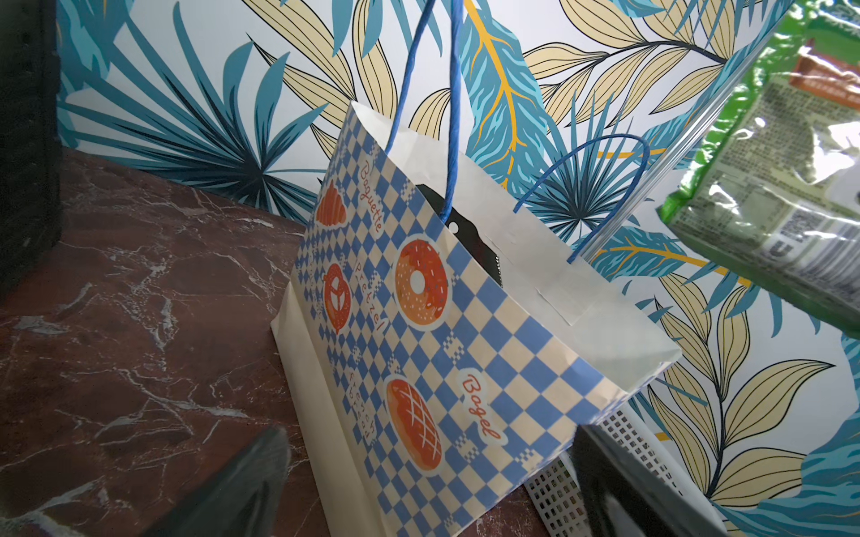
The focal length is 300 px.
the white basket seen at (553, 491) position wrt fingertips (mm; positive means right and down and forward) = +148, +296, +144
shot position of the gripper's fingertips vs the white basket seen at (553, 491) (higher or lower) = higher
